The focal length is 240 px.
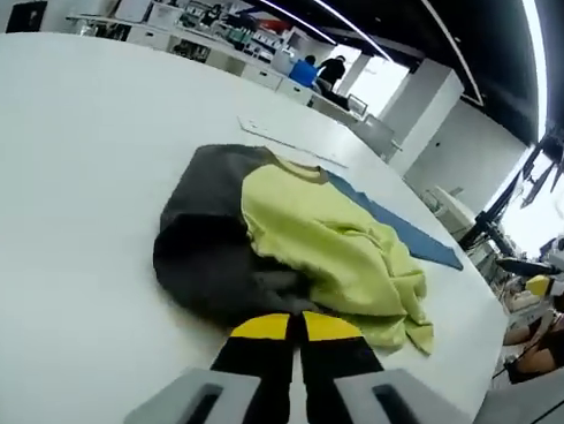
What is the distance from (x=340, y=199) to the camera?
39.7 centimetres

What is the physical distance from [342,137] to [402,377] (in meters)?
0.905

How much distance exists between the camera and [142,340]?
0.115 m

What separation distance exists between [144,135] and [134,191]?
0.116 metres

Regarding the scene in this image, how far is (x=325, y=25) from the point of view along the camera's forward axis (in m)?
4.984

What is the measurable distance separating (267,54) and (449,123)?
4523 mm

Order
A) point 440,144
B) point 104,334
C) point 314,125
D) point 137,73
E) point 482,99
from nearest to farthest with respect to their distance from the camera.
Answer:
point 104,334
point 137,73
point 314,125
point 482,99
point 440,144

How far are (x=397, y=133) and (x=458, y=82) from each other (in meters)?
1.664

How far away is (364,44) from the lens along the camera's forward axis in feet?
16.002

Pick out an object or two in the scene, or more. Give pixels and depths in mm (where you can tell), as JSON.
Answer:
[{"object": "white table", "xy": [42, 205]}, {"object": "garment", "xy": [294, 239], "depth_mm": 220}]

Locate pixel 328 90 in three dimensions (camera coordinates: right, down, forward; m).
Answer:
(0.542, -1.446, 2.603)

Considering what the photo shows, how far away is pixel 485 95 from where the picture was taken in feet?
9.514

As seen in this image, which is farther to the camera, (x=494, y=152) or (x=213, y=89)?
(x=494, y=152)

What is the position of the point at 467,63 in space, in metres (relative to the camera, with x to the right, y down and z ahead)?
(2.964, -2.403, 2.490)

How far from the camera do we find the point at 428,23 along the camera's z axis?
227.6cm

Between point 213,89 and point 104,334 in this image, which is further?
point 213,89

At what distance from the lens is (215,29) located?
4371 millimetres

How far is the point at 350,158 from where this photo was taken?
67.9 centimetres
